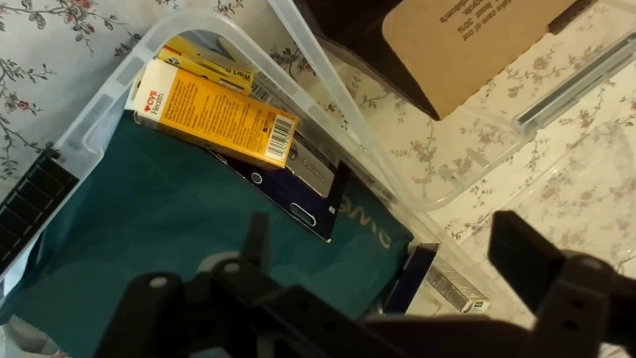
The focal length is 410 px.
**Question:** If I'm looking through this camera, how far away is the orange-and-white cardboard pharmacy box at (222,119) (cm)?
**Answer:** about 34 cm

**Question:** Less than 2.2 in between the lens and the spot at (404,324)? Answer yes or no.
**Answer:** no

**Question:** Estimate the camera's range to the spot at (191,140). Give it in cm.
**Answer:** about 35 cm

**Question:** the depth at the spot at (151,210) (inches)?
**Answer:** about 12 in

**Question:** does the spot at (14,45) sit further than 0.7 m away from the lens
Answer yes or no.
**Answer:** no

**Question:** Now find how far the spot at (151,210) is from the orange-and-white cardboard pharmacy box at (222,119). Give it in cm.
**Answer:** about 9 cm

